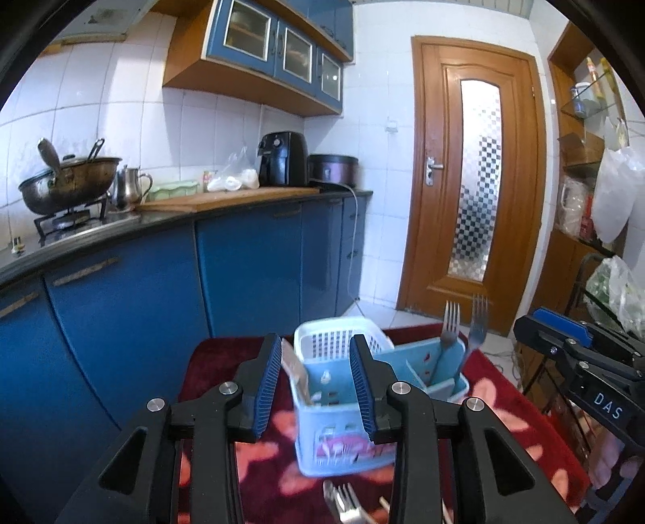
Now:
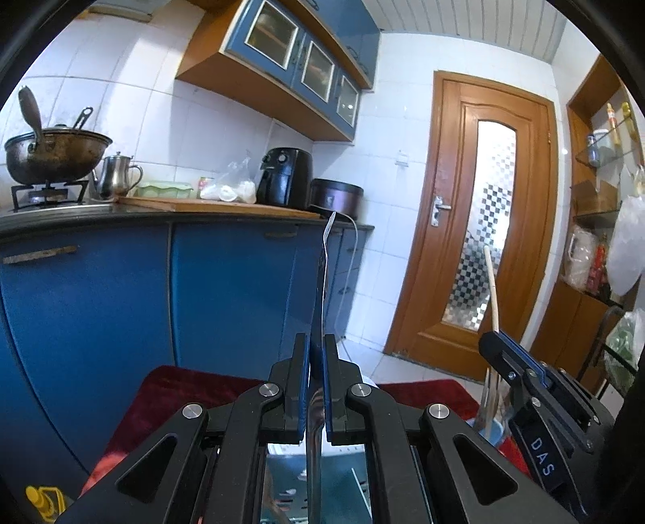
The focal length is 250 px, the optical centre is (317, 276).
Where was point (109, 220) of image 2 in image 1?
[141, 230]
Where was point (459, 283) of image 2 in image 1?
[459, 237]
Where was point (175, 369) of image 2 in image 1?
[216, 340]
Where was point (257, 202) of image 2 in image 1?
[260, 185]
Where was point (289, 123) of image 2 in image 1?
[278, 106]
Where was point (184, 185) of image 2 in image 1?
[191, 182]
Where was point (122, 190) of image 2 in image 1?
[136, 199]
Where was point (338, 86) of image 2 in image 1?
[319, 65]
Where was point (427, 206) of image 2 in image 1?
[420, 167]
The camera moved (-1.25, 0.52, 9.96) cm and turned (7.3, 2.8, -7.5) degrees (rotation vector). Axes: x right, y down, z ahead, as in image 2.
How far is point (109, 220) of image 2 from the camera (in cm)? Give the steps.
In image 1: (141, 230)
Lens distortion: too large to triangulate
Estimated depth: about 29.9 cm
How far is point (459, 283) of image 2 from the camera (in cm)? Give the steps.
In image 1: (459, 237)
Lens distortion: too large to triangulate
Estimated depth: about 130.7 cm
